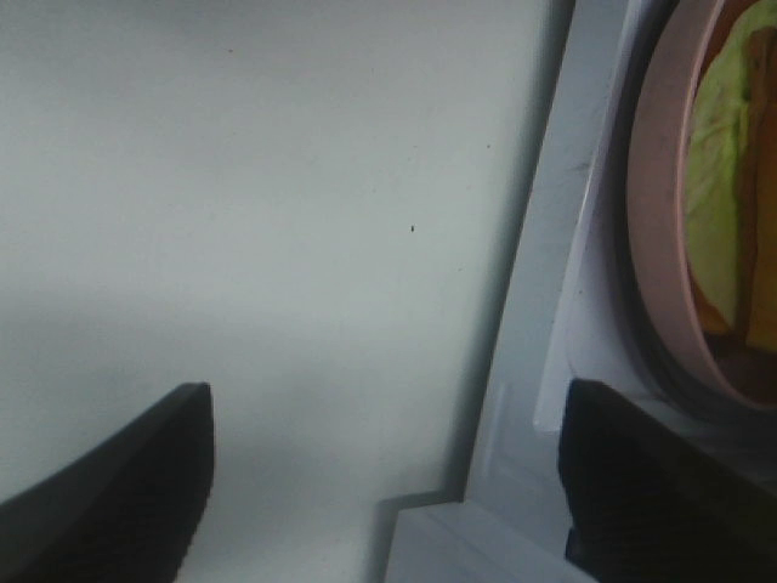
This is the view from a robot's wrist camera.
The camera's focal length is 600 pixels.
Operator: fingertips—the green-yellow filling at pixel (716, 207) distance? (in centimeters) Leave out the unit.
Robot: 18.6
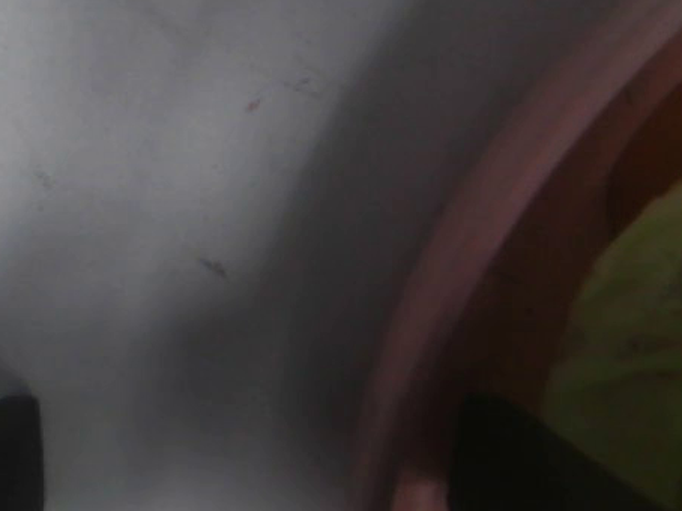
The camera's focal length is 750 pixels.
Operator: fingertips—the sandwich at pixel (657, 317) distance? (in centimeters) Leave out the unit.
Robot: 6.2
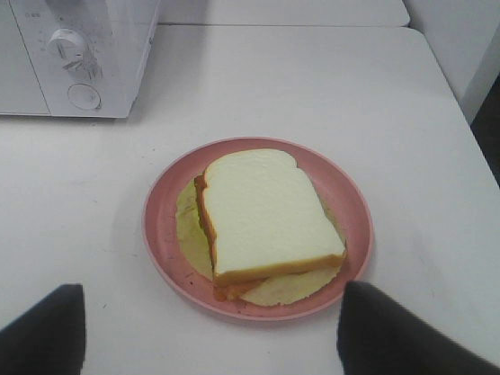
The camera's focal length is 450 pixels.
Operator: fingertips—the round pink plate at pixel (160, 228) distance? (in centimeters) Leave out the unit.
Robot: 31.2
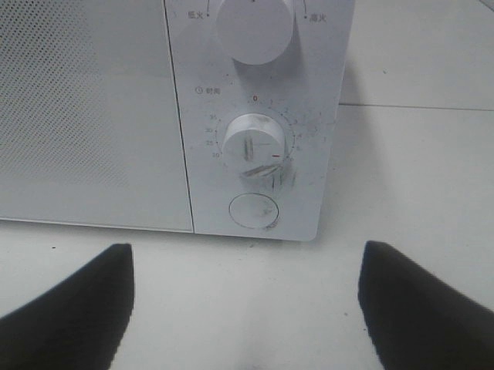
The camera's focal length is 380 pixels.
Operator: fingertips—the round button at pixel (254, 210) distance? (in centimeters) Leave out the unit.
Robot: 15.6
